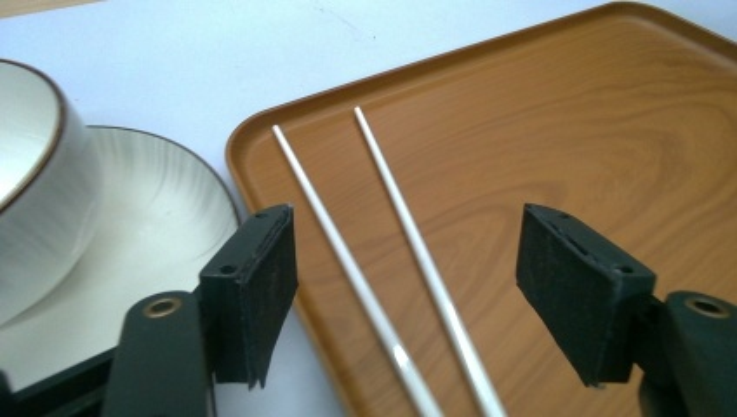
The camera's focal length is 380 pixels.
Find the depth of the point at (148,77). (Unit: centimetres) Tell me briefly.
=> 26.1 cm from the camera.
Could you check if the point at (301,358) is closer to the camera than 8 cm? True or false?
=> false
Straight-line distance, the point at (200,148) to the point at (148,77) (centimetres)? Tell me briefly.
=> Straight line: 8.9 cm.
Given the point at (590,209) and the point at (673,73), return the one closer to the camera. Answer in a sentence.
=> The point at (590,209) is closest.
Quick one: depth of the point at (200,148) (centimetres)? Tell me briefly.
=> 22.0 cm, roughly.
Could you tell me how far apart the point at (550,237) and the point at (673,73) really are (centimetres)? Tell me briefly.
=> approx 29.0 cm
